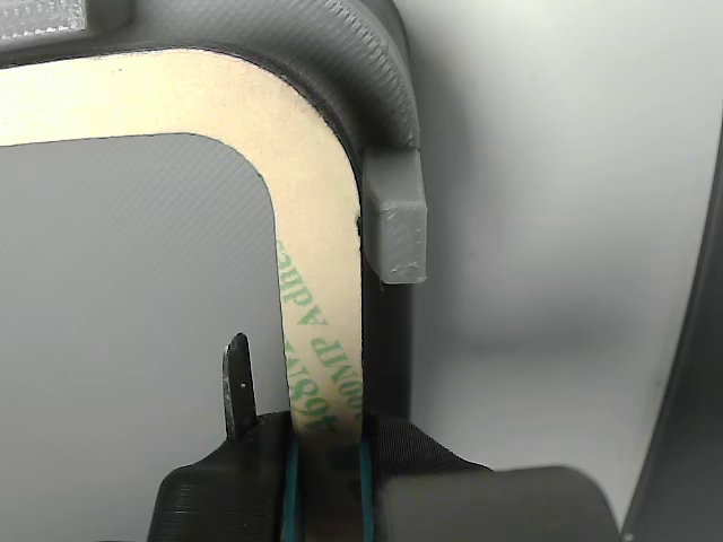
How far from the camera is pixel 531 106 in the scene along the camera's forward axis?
6.38 inches

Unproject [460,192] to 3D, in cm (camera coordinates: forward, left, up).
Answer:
(17.4, -1.9, 2.2)

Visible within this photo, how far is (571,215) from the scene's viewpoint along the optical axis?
0.176 m

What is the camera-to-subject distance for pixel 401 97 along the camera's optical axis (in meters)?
0.119

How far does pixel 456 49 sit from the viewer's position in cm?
15.5

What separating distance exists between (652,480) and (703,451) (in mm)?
19

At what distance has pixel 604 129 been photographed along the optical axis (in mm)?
164

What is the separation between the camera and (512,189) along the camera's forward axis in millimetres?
173

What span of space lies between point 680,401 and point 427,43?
0.123 metres

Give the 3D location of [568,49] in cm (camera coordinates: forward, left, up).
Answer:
(15.4, -4.1, 5.1)

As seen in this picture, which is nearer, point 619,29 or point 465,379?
point 619,29

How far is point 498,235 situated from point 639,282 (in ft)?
0.131

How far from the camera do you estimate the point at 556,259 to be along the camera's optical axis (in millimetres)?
183

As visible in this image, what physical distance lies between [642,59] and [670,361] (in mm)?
87

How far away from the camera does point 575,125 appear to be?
0.538ft

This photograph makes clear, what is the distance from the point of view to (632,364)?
0.200m

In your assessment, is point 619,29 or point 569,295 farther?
point 569,295

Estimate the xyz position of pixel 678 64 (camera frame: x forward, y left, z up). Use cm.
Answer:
(15.5, -6.8, 5.0)

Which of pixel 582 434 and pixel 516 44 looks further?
pixel 582 434

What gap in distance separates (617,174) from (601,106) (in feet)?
0.057

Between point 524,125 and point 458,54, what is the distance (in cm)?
2.2
